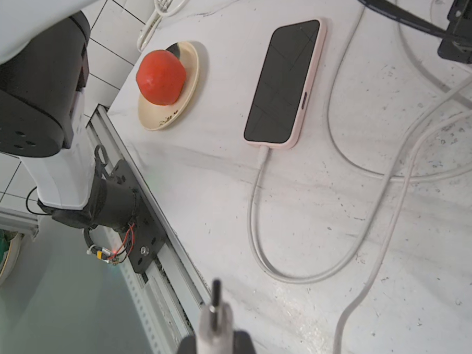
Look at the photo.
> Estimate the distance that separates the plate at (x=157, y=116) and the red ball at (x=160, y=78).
approx. 6.7 cm
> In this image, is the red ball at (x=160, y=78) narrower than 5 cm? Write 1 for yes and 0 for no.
0
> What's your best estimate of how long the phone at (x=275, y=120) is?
approx. 15.1 cm
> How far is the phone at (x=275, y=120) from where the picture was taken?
approx. 40.8 cm
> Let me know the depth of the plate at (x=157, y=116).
approx. 58.2 cm
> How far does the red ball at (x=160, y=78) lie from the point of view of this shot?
approx. 53.8 cm
